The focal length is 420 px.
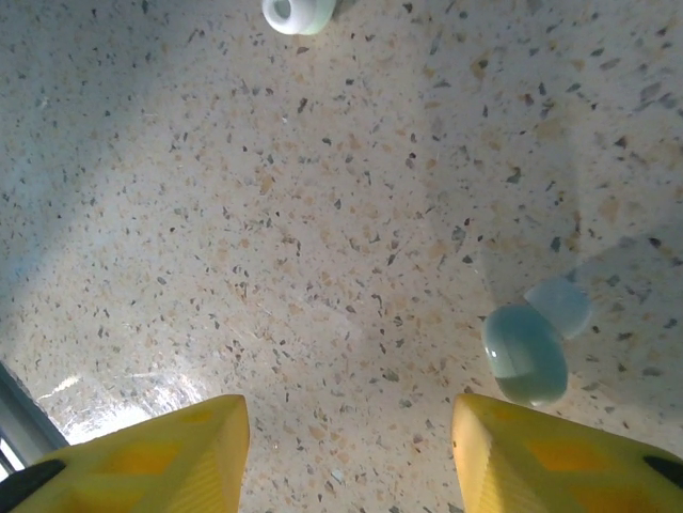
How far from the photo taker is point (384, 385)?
113 mm

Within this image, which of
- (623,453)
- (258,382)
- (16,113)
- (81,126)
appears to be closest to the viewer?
(623,453)

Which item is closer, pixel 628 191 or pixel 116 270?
pixel 628 191

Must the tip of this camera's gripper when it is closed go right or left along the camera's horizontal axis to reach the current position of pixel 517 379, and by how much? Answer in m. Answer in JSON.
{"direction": "right", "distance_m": 0.034}

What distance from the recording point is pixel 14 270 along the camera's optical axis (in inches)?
7.96

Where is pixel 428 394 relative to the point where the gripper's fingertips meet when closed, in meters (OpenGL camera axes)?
(0.021, 0.000, -0.014)

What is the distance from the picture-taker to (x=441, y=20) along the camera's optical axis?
95 millimetres

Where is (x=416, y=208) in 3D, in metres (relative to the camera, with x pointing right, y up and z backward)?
(0.018, 0.013, -0.103)

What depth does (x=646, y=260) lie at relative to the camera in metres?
0.08

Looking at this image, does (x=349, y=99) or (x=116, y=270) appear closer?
(x=349, y=99)

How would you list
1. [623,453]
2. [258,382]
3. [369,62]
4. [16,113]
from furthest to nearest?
[16,113]
[258,382]
[369,62]
[623,453]

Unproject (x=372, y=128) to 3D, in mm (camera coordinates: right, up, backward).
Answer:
(8, 33, -106)

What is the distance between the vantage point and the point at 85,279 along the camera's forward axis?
0.17m

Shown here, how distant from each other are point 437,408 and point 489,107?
0.242 ft

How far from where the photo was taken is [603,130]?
83mm

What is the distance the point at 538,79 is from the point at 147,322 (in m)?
0.15

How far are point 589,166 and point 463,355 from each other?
0.165 ft

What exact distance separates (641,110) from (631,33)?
1.5 cm

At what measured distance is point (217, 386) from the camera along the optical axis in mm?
144

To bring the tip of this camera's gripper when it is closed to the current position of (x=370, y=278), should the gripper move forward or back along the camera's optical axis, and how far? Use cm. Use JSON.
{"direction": "forward", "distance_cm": 1.8}

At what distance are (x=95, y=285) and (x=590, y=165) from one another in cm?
17.8

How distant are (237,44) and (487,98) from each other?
0.07 m

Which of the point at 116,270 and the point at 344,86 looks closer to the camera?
the point at 344,86

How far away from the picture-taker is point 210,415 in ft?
0.26

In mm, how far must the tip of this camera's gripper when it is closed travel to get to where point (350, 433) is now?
31

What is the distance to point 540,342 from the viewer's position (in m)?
0.08

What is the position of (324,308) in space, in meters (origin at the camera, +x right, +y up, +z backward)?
(-0.005, -0.013, -0.119)
